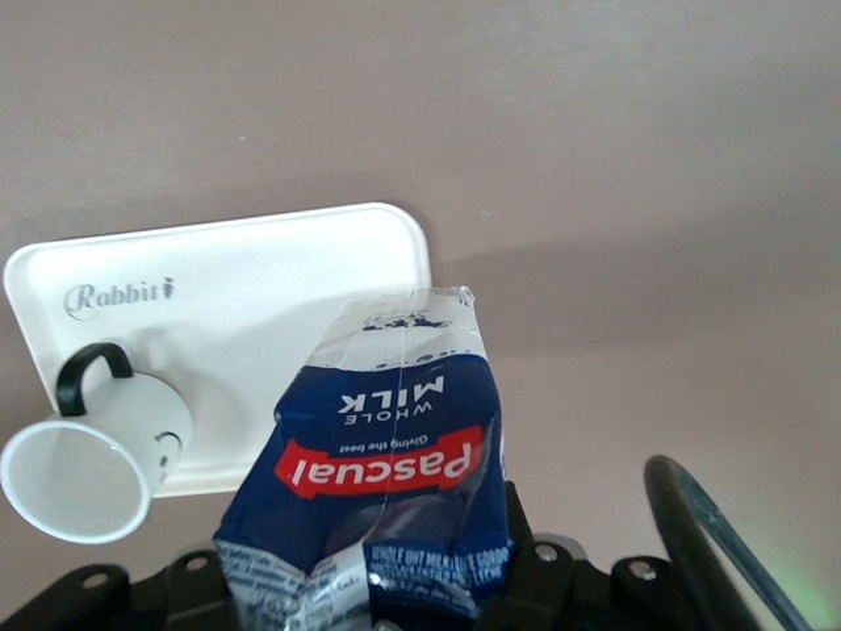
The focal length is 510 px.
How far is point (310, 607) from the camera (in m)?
0.097
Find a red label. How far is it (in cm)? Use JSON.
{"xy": [313, 473], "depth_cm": 12.7}
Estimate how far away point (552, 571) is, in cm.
10.6
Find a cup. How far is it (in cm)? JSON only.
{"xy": [83, 472], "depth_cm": 37.9}
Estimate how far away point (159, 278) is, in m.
0.374
